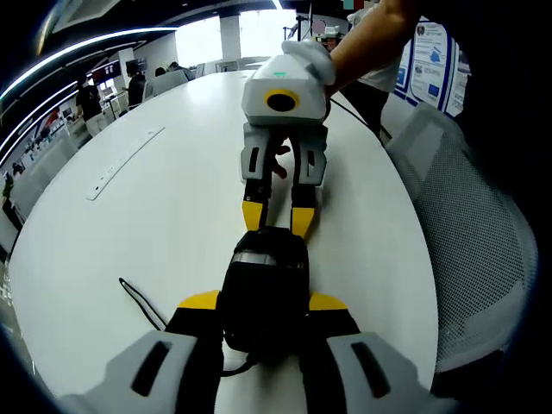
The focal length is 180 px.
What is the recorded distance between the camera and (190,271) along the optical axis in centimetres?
16.5

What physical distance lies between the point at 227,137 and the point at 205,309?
13.14 inches

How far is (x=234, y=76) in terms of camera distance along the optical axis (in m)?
1.099

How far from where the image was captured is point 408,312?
12.7cm

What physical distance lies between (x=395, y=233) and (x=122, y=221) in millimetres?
383

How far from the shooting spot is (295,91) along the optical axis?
11.7 cm

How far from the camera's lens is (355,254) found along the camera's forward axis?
0.177 metres

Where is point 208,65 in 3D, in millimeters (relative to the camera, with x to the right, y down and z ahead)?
(-1867, -4404, 3988)

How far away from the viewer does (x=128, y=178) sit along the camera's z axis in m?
0.271

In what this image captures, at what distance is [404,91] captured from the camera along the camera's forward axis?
4.760 ft

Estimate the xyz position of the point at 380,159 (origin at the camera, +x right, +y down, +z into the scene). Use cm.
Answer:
(22.2, -10.2, 30.5)

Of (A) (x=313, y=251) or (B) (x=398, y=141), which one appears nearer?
(A) (x=313, y=251)

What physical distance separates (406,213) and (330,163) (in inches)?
5.88

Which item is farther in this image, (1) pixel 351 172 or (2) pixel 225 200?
(1) pixel 351 172

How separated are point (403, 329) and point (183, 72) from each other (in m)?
1.975

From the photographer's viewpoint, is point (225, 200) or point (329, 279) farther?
point (225, 200)

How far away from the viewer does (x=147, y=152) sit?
0.333 m

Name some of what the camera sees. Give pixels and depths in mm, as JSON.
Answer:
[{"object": "case", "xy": [263, 290], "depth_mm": 77}]
